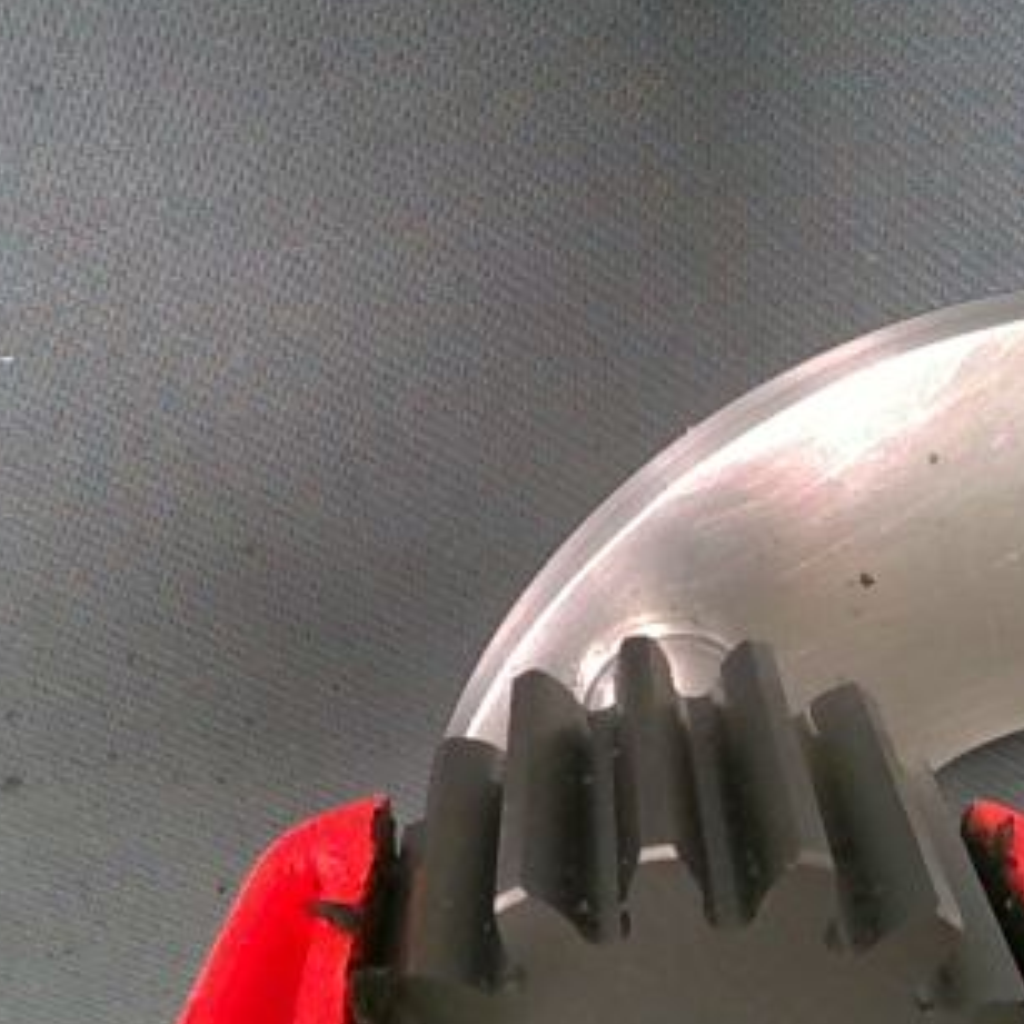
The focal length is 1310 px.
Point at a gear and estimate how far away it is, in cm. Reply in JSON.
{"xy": [715, 985], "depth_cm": 7.5}
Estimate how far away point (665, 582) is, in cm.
13.1
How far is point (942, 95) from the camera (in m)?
0.120
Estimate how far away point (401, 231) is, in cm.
11.9
